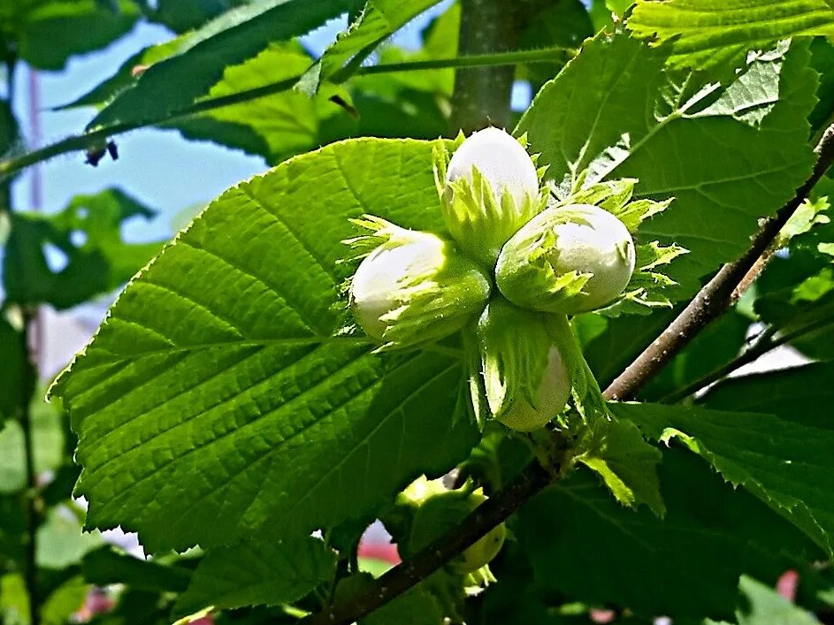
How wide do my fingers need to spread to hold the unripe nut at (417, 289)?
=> 0.018 meters
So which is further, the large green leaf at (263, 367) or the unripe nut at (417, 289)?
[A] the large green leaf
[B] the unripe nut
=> A
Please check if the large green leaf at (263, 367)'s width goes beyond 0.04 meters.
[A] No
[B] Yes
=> B
